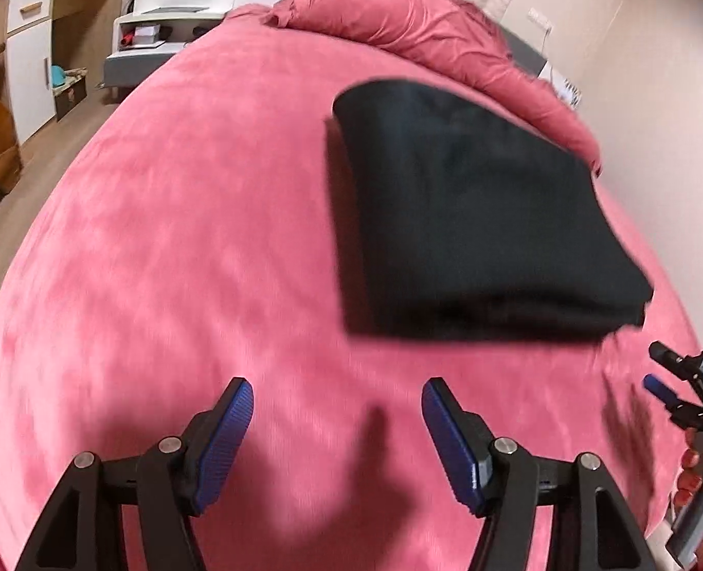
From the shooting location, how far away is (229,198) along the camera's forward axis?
21.6 centimetres

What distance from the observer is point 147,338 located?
0.141 meters

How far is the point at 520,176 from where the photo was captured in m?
0.228

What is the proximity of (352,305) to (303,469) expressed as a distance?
0.100 metres

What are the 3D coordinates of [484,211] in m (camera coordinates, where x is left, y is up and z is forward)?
(-0.085, 0.047, 0.186)

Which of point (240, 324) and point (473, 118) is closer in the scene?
point (240, 324)

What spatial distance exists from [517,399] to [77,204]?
36.9 centimetres

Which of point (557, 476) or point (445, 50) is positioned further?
point (445, 50)

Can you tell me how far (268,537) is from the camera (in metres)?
0.105

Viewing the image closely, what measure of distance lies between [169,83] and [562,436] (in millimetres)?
595

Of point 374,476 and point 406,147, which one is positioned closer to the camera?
point 374,476

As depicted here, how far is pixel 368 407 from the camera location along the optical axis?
0.160 meters

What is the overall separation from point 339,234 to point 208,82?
0.328 m

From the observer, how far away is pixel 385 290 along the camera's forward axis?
15.6cm

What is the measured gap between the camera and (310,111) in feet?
1.126

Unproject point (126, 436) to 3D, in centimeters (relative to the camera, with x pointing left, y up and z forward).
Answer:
(10.6, -7.1, 10.9)

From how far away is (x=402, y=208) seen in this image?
0.168 metres
